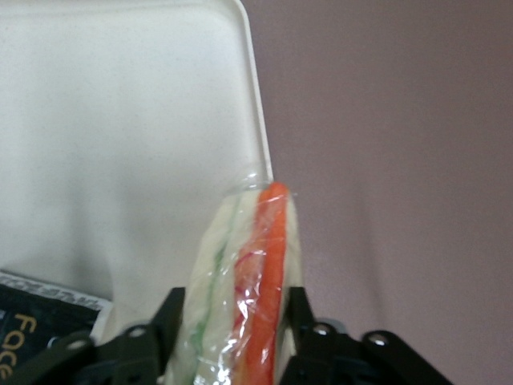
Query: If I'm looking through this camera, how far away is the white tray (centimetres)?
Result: 19.9 centimeters
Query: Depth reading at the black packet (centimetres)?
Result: 15.7 centimeters
